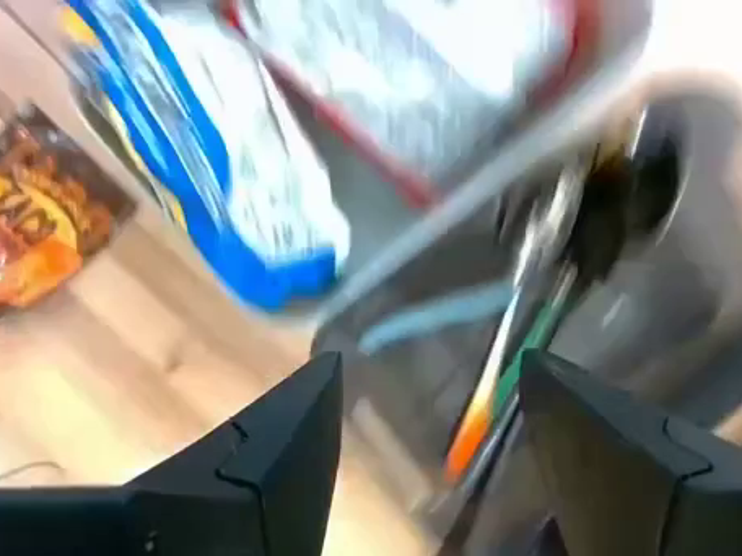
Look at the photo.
Required end-effector translation to the blue food packet @ (226, 179) in centimetres? Round it. Answer in JSON. Use signs: + is right and up and forward.
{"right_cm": -6, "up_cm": 3, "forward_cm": 7}
For the gripper to line up with the white-and-red packet @ (428, 65), what vertical move in the gripper's own frame is needed in centimetres? Round it. Answer in JSON. Positive means up.
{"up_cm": 7}
